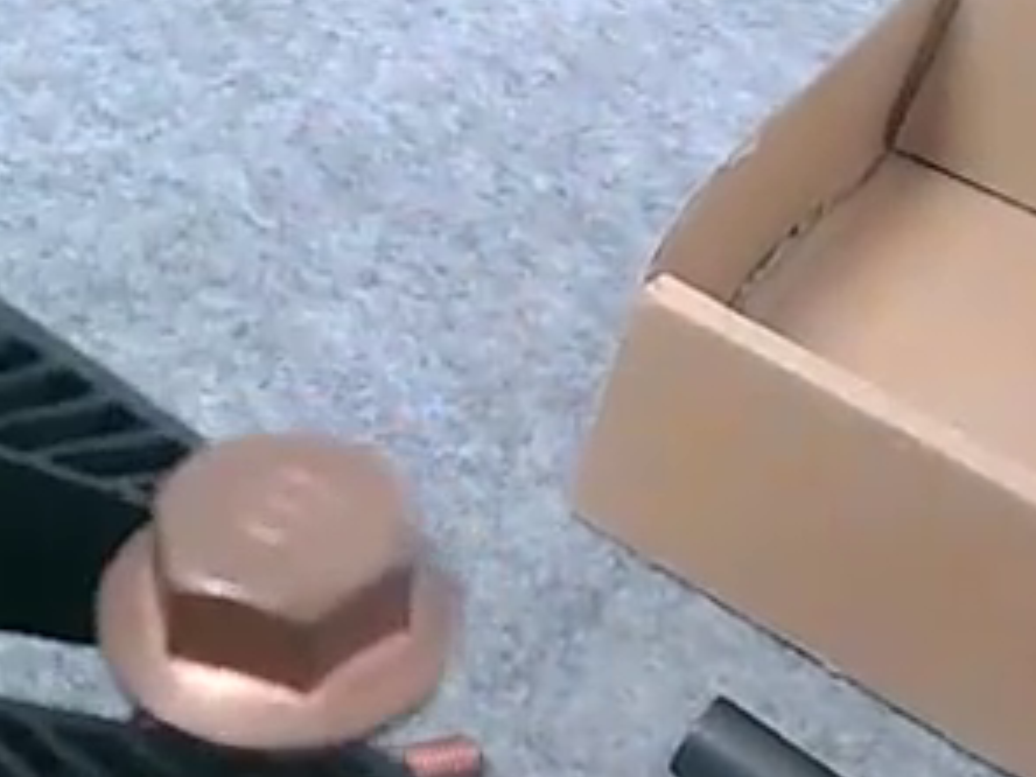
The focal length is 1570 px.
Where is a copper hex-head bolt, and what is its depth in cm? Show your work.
Position in the image: (281, 607)
Opposite edges: (278, 435), (278, 750)
Apparent size = 750 - 435 = 315 px
Real size ≈ 1.8 cm
Depth = focal length × real size / apparent size = 1570 × 1.8 / 315 = 9.0 cm
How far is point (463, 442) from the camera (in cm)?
35.9
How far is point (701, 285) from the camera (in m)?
0.36
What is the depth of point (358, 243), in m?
0.40
